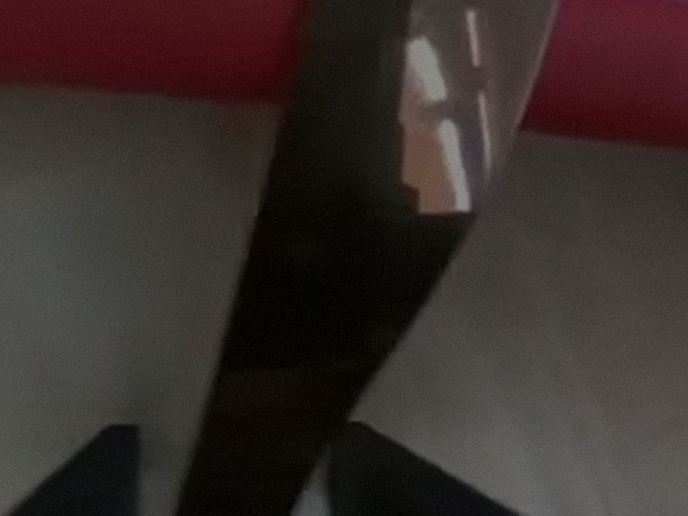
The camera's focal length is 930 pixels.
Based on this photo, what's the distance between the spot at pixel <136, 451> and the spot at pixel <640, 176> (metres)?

approximately 0.058 m

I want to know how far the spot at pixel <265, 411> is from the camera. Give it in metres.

approximately 0.092 m

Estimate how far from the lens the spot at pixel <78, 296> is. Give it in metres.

approximately 0.099 m

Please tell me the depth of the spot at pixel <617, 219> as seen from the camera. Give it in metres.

approximately 0.103 m

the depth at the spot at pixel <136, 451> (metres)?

approximately 0.096 m

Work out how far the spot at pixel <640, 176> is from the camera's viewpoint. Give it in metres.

approximately 0.101 m

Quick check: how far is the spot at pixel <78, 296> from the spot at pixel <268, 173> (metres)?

approximately 0.029 m

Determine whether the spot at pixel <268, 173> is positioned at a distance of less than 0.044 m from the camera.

no

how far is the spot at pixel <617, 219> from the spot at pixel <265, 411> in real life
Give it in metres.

approximately 0.041 m

